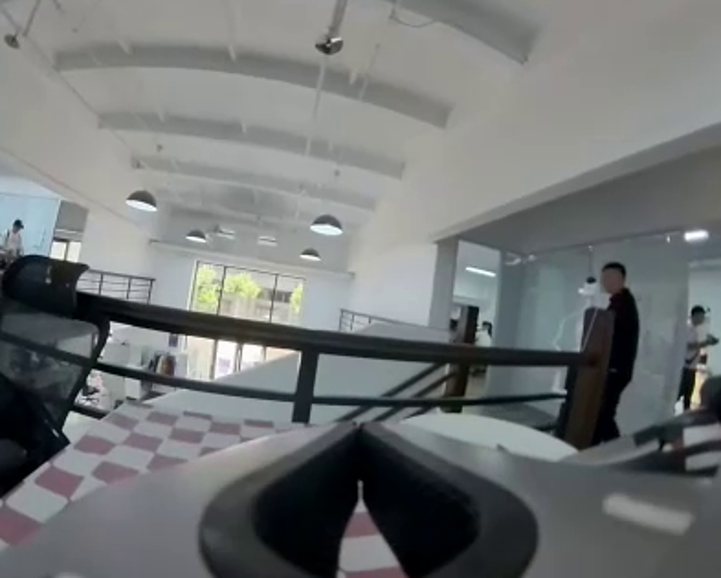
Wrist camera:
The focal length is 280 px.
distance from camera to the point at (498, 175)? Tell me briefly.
Looks like 2.34m.
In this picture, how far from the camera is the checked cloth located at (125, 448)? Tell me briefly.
About 0.43m from the camera.
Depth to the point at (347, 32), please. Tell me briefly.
Around 2.16m.
